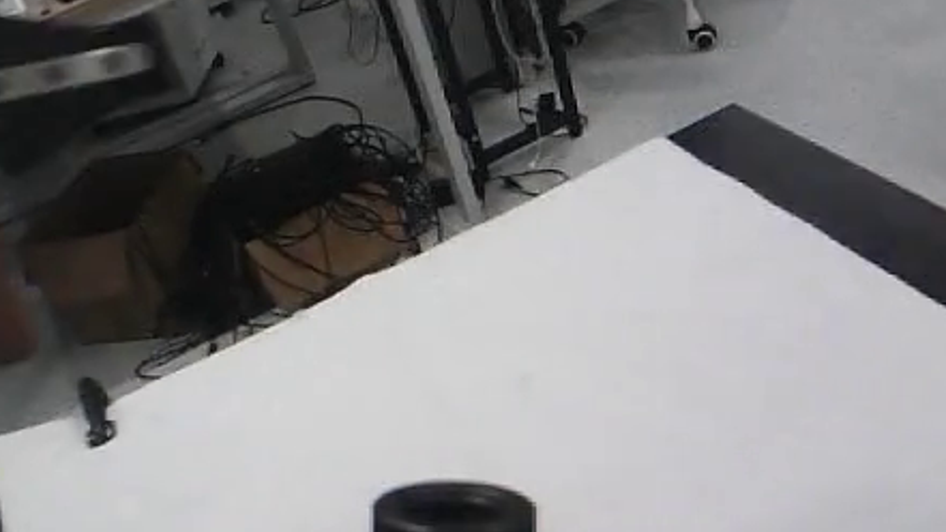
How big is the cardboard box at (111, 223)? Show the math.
Physical span ≈ 41.4 cm
Edges: (75, 337), (133, 154)
Apparent span = √((133 - 75)² + (337 - 154)²) = 192 px
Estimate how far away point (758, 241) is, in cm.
75.2
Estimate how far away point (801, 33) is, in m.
2.447
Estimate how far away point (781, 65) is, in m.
2.362
